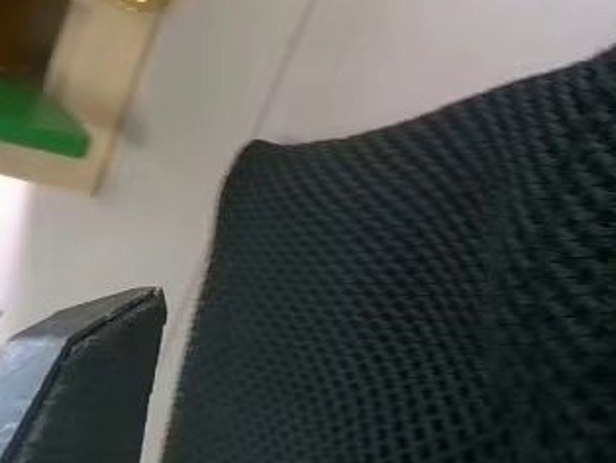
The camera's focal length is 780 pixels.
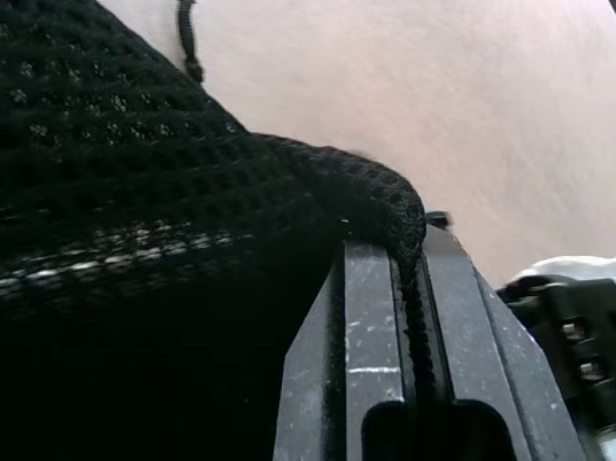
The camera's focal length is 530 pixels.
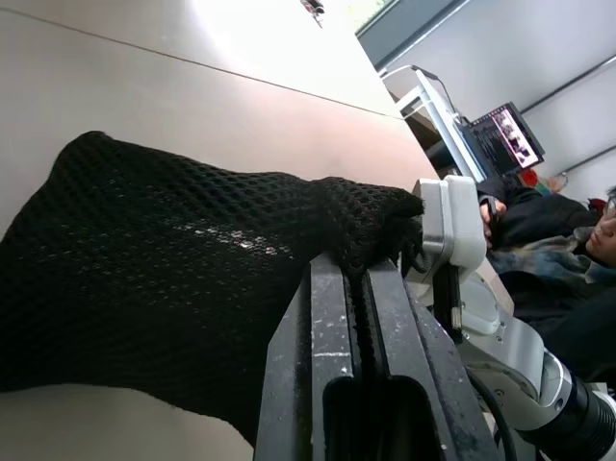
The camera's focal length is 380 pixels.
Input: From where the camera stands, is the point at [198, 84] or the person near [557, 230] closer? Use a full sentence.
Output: Of the point at [198, 84] and the person near [557, 230], the camera is closer to the point at [198, 84].
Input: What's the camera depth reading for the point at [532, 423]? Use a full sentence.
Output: The point at [532, 423] lies at roughly 25.1 cm from the camera.
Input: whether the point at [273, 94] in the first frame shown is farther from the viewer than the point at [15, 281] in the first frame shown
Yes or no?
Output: No
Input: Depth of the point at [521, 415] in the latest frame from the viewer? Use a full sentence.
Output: The distance from the camera to the point at [521, 415] in the latest frame is 25.0 cm.
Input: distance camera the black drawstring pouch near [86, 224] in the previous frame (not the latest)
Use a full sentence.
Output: The distance between the camera and the black drawstring pouch near [86, 224] in the previous frame (not the latest) comes out to 8.2 cm.
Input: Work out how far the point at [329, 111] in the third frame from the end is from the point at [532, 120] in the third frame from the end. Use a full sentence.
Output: The distance separating the point at [329, 111] in the third frame from the end and the point at [532, 120] in the third frame from the end is roughly 9.2 cm.
